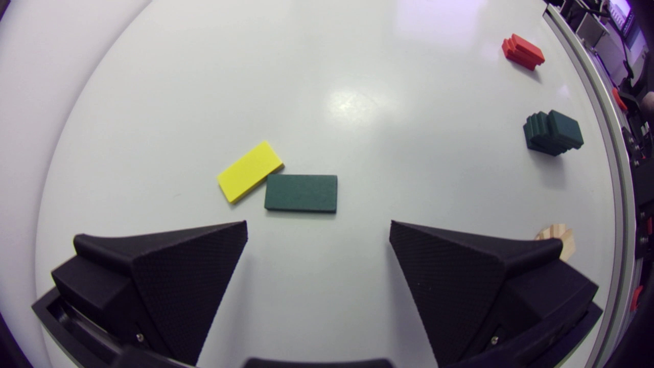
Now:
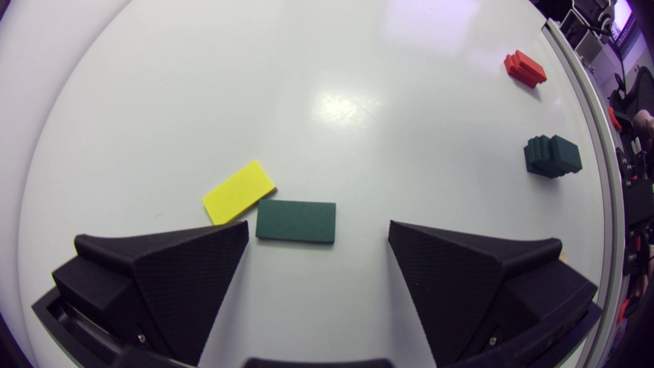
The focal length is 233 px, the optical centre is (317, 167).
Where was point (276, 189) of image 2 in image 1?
[283, 165]
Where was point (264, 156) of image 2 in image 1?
[274, 137]
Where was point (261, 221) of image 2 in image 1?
[270, 194]
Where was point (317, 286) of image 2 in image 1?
[319, 255]
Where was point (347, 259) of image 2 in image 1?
[348, 229]
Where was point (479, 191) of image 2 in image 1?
[478, 167]
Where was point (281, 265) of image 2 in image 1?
[287, 234]
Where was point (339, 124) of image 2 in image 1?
[341, 108]
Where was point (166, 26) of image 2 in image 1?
[181, 30]
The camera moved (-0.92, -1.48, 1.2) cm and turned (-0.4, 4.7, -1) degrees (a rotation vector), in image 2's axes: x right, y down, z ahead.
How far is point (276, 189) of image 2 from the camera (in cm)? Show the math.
Same point in image 1: (283, 165)
Lens distortion: small
Without the rotation = (283, 165) rotated by (0.4, -4.7, 1) degrees = (263, 163)
Disparity in y = 163 − 189 = -26 px
Pixels from centre = 163 − 167 = -4 px
Depth = (focal length × move down − pixels from centre × move ahead) / disparity = (233 × (-1.48) − (-4) × 1.2) / (-26) = (-344.84 − (-4.8)) / (-26) = -340.04 / (-26) = 13.1 cm
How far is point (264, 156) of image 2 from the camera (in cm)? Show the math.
Same point in image 1: (274, 137)
Lens distortion: small
Without the rotation = (274, 137) rotated by (0.4, -4.7, 1) degrees = (254, 134)
Disparity in y = 134 − 156 = -22 px
Pixels from centre = 134 − 167 = -33 px
Depth = (focal length × move down − pixels from centre × move ahead) / disparity = (233 × (-1.48) − (-33) × 1.2) / (-22) = (-344.84 − (-39.6)) / (-22) = -305.24 / (-22) = 13.9 cm
